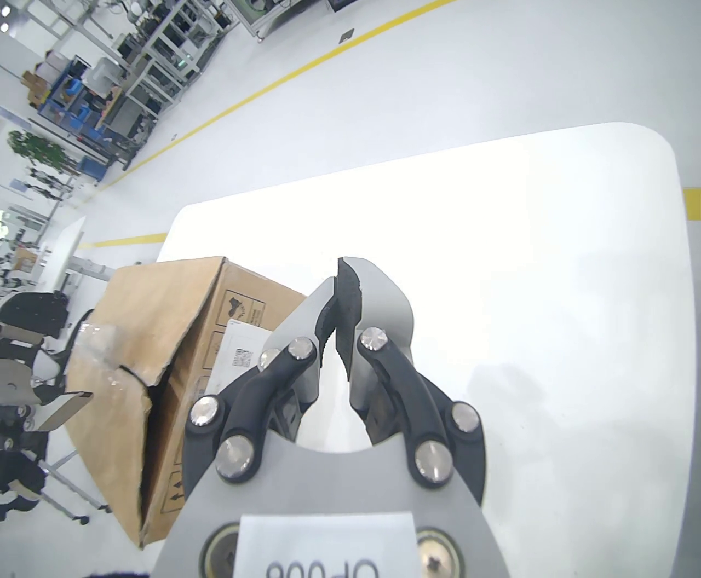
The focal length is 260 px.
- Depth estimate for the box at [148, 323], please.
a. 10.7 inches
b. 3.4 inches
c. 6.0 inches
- a.
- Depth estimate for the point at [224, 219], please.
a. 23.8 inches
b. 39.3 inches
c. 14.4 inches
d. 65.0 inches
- a.
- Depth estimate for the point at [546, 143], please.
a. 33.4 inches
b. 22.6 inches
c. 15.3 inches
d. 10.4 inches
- d.
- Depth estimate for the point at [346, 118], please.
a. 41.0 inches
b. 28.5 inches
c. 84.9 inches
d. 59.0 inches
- d.
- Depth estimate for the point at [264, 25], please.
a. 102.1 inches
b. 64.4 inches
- a.
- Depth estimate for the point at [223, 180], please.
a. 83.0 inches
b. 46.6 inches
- a.
